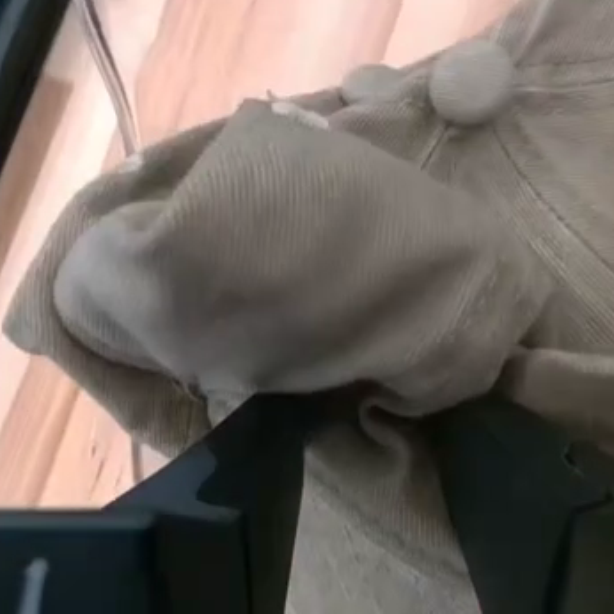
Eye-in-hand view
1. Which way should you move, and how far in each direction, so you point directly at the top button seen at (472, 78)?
Right 2.0 cm, then up 5.8 cm.
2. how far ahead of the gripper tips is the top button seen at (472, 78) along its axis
Approx. 2.5 cm.
